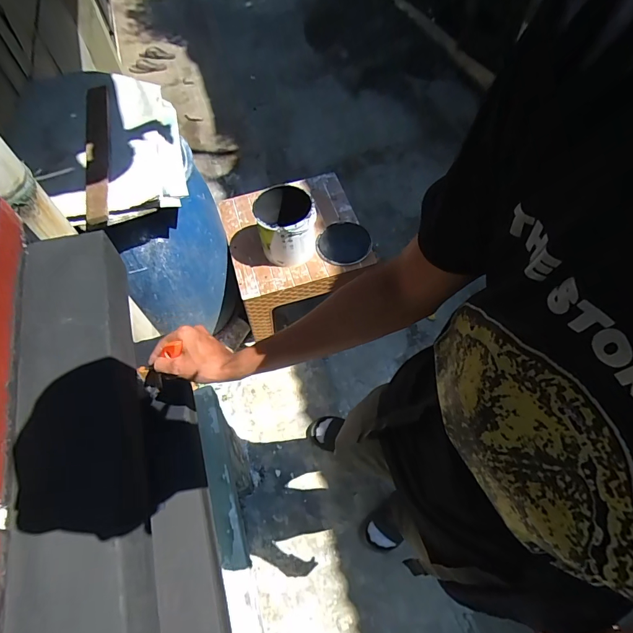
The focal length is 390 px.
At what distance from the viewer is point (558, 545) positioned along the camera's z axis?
0.840 feet

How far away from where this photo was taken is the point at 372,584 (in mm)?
1197

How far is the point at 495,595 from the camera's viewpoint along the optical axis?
41.9 centimetres

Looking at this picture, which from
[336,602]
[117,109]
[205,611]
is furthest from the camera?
[336,602]

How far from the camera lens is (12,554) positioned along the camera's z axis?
0.310m

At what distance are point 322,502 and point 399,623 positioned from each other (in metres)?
0.401

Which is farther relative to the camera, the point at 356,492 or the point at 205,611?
the point at 356,492

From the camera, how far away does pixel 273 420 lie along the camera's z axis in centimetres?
144.0

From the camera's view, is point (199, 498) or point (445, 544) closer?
point (445, 544)

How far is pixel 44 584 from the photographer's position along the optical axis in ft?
0.997

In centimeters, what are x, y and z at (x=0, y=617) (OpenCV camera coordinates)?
(-23.7, 22.5, 28.9)

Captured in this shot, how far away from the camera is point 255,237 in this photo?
53.95 inches

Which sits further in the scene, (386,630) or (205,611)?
(386,630)

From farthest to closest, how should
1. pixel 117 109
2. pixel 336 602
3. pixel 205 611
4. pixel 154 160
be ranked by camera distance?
pixel 336 602, pixel 117 109, pixel 154 160, pixel 205 611

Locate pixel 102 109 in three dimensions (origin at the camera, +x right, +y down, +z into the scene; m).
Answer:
(-0.568, -0.550, 1.025)

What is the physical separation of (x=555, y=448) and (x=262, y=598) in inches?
49.30

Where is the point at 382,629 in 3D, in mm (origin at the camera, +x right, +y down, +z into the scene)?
(196, 931, 1147)

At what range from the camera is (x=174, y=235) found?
102.4cm

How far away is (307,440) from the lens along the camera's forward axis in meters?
1.407

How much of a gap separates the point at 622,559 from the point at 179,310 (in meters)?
1.192

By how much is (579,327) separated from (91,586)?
15.56 inches

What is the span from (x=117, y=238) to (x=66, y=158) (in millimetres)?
248

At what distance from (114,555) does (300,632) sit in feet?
3.638
